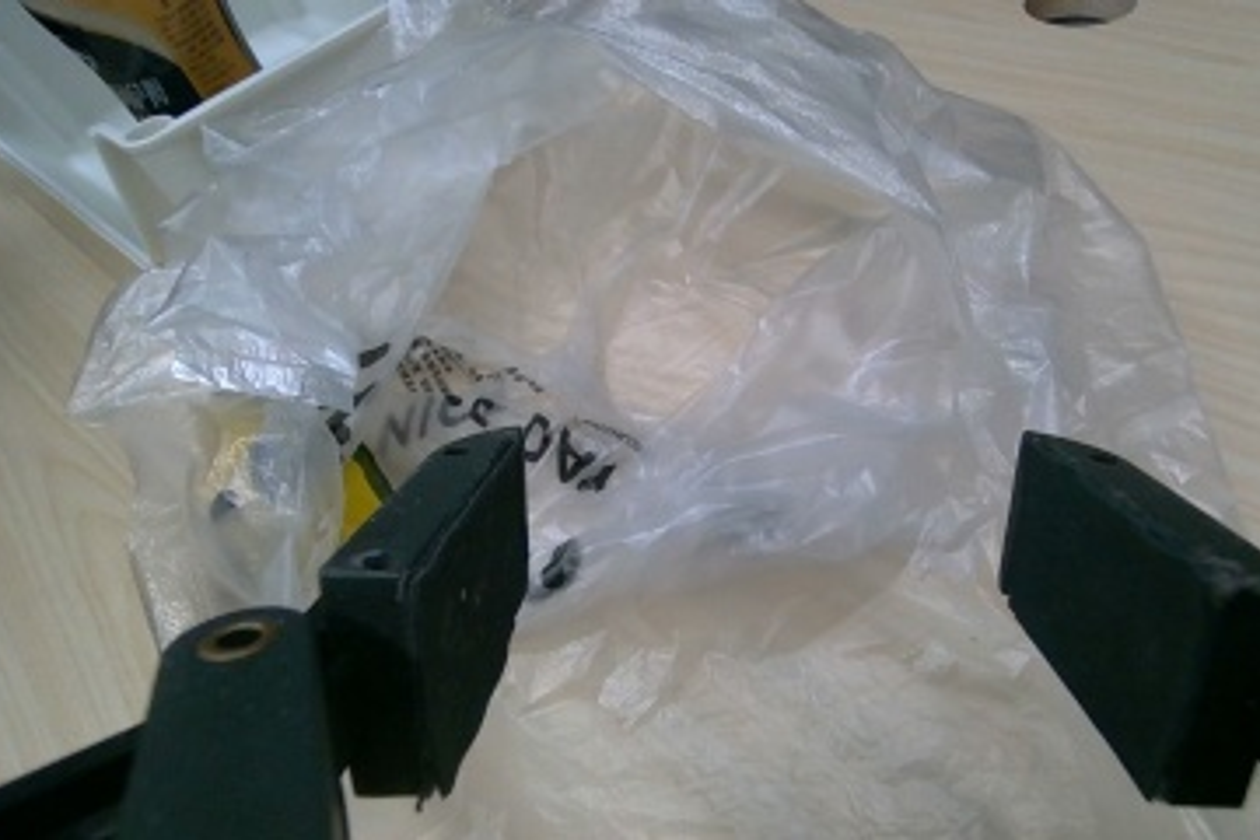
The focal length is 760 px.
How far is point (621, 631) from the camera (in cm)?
19.6
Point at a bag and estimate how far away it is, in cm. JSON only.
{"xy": [740, 264], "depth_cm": 27.9}
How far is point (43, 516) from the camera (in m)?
0.262
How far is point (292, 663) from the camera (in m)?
0.062
